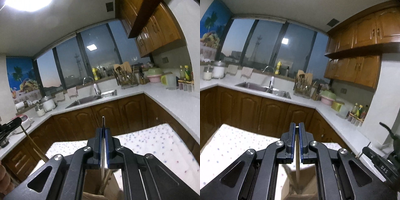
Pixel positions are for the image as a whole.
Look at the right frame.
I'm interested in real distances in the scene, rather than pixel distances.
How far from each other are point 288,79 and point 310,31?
3.958 feet

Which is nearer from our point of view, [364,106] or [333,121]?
[333,121]

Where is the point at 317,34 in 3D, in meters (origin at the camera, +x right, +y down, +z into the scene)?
(0.402, -1.423, 1.692)

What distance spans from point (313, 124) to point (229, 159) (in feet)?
3.572

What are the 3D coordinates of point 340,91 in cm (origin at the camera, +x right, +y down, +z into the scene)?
(76.8, -15.5, 166.0)

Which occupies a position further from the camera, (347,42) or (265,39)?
(265,39)

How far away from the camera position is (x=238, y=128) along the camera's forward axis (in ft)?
3.830

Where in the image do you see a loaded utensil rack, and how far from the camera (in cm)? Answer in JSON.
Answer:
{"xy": [303, 89], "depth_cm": 156.1}

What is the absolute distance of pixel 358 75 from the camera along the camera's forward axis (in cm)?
95.1

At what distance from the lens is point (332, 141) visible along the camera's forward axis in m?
0.769

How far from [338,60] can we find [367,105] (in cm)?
90.3

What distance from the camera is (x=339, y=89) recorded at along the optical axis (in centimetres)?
171.2

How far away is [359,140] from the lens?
623 millimetres

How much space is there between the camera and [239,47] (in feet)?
4.701

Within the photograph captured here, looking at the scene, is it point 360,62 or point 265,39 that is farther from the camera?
point 265,39

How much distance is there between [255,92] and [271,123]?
1.575 feet

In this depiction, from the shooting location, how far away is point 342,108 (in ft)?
3.605

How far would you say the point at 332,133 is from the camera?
0.798 meters

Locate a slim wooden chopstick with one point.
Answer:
[297,163]

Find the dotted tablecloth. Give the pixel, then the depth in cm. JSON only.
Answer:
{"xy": [231, 147], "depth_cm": 30.4}

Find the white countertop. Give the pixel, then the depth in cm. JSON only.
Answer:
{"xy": [331, 120], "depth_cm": 93.2}
